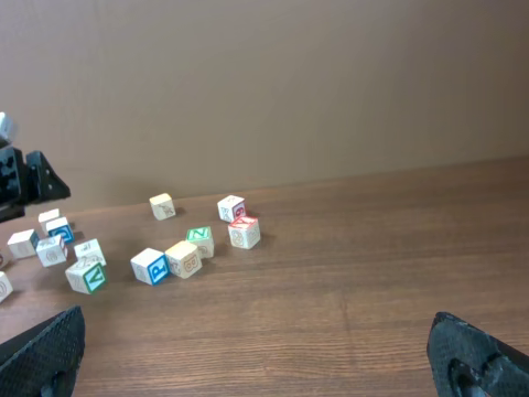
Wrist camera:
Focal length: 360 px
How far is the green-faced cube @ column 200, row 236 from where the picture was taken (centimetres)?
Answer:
45.6 centimetres.
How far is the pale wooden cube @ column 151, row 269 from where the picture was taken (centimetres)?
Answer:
42.1 centimetres.
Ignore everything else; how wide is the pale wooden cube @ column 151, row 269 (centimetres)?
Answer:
4.5 centimetres.
